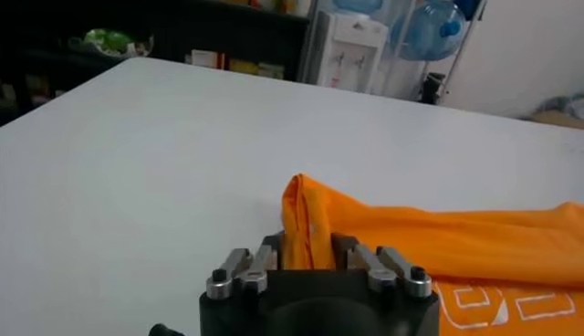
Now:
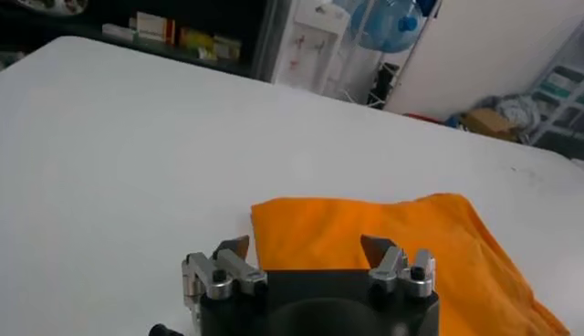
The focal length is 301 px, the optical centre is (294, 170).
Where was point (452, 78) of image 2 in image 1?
[506, 82]
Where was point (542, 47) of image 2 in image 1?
out of view
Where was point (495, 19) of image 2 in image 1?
[551, 15]
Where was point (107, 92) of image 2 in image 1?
[166, 93]
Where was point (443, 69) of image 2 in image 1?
[495, 74]
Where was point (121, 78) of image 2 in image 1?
[178, 82]
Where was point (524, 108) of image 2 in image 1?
out of view
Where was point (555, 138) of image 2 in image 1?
out of view
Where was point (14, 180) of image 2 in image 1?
[93, 150]
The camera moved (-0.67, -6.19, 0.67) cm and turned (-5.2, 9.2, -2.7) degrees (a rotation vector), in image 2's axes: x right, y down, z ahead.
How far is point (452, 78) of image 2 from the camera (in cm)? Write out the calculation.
Match in image 1: (506, 82)
Lens distortion: small
Without the rotation = (506, 82) rotated by (5.2, -9.2, 2.7) degrees = (449, 70)
Disparity in y = 70 - 78 = -8 px, too small to triangulate
Estimated depth ≈ 217.9 cm
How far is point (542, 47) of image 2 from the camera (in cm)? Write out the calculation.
Match in image 1: out of view, so can't triangulate
Estimated depth ≈ 217.1 cm
